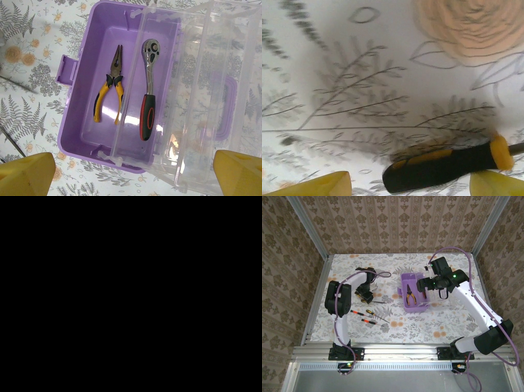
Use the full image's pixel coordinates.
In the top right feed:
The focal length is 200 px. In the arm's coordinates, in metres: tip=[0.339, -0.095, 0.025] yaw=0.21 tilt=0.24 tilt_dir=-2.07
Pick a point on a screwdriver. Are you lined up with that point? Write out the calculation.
Screwdriver: at (446, 162)
Going straight down, the gripper lands at: (412, 168)
Gap right in the picture ≈ 0.016 m
Gap up in the picture ≈ 0.007 m
Picture right, in the arm's axes = (cos(yaw), sin(yaw)) = (cos(0.21), sin(0.21)) = (0.978, 0.208)
Picture up, in the arm's axes = (-sin(yaw), cos(yaw)) = (-0.208, 0.978)
Move = gap right * picture right + gap up * picture up = 0.016 * (0.978, 0.208) + 0.007 * (-0.208, 0.978) = (0.014, 0.010) m
New position = tip + move = (0.339, -0.095) + (0.014, 0.010) = (0.353, -0.085) m
Length of the move = sqrt(0.014^2 + 0.010^2) = 0.017 m
Lined up (within 0.02 m)? 0.017 < 0.02, so yes
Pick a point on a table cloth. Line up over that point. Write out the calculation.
Table cloth: at (394, 43)
Going straight down, the gripper lands at: (412, 168)
Gap right in the picture ≈ -0.006 m
Gap up in the picture ≈ 0.061 m
Picture right, in the arm's axes = (cos(yaw), sin(yaw)) = (cos(0.21), sin(0.21)) = (0.978, 0.208)
Picture up, in the arm's axes = (-sin(yaw), cos(yaw)) = (-0.208, 0.978)
Move = gap right * picture right + gap up * picture up = -0.006 * (0.978, 0.208) + 0.061 * (-0.208, 0.978) = (-0.019, 0.058) m
New position = tip + move = (0.339, -0.095) + (-0.019, 0.058) = (0.320, -0.037) m
Length of the move = sqrt((-0.019)^2 + 0.058^2) = 0.061 m
Lined up already (within 0.02 m)? 0.061 >= 0.02, so no
